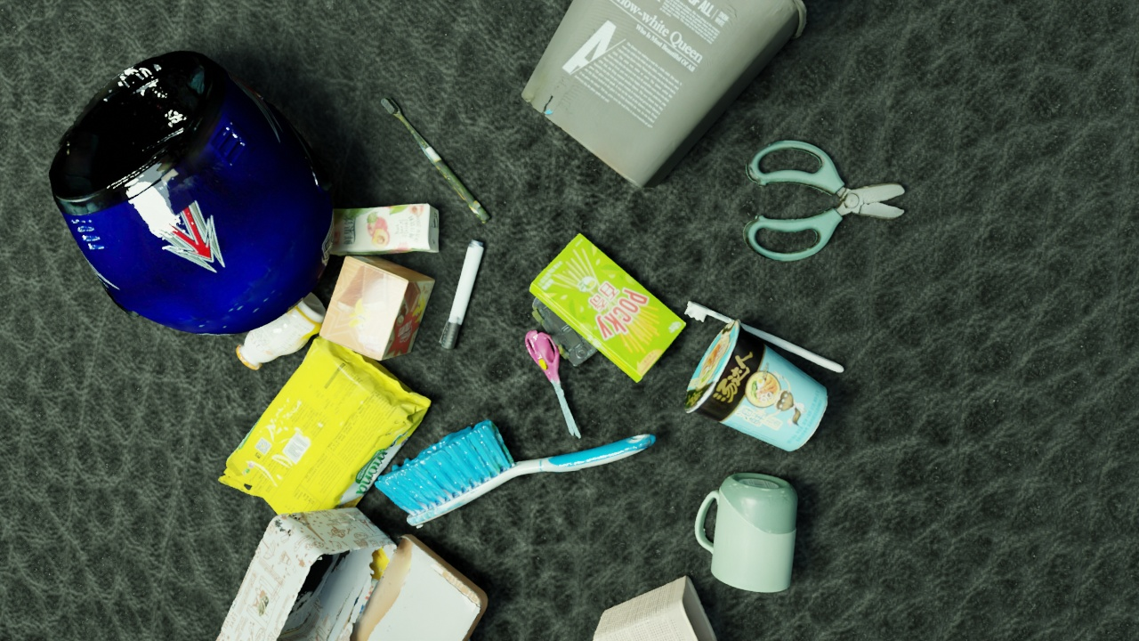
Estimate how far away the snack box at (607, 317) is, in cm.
88.9
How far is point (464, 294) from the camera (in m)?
0.93
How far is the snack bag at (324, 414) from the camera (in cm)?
95.5
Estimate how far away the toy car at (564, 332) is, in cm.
91.3
